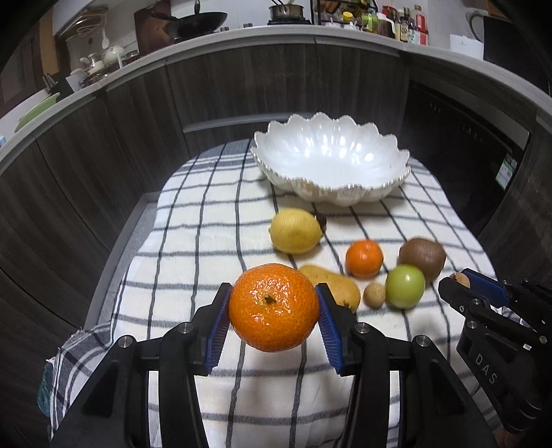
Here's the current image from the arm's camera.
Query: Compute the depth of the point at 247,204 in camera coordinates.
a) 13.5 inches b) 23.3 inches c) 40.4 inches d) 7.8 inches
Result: a
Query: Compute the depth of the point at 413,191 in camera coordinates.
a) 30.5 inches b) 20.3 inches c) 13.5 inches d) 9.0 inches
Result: c
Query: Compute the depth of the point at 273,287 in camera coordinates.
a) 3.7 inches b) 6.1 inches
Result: a
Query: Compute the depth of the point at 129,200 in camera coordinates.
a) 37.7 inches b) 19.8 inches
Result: a
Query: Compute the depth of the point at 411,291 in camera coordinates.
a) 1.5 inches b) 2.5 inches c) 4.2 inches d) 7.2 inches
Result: d
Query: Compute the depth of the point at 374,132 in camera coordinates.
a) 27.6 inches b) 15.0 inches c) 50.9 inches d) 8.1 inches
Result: b
